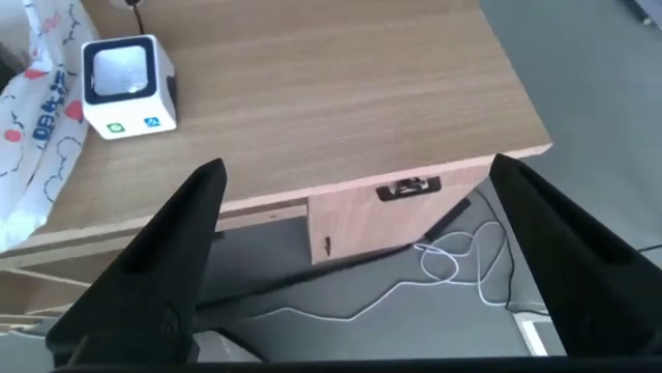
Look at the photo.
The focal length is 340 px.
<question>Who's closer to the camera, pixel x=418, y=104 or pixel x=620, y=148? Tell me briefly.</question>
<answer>Looks like pixel x=418, y=104.</answer>
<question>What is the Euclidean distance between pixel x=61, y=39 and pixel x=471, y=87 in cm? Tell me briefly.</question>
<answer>About 56.3 cm, straight-line.</answer>
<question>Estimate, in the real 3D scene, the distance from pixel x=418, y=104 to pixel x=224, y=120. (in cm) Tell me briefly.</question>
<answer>Around 28.2 cm, point to point.</answer>
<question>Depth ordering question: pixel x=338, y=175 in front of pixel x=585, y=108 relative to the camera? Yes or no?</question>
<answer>Yes</answer>
